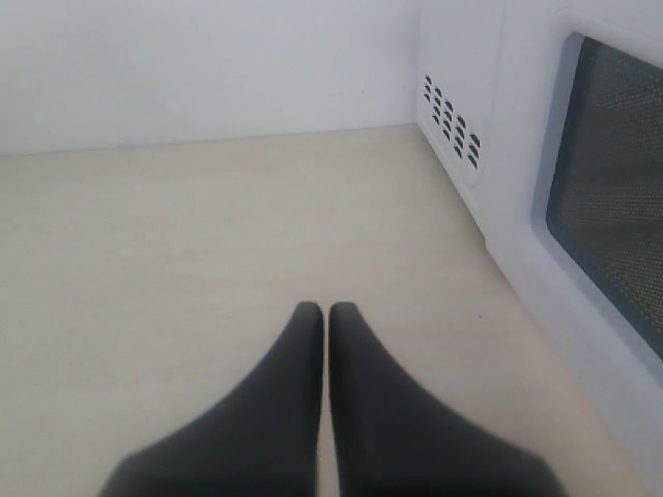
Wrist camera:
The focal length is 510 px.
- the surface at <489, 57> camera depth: 38.9 centimeters
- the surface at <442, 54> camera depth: 50.7 centimeters
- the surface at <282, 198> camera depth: 52.8 centimeters
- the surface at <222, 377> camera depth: 34.0 centimeters
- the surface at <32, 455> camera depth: 30.0 centimeters
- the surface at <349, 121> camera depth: 64.6 centimeters
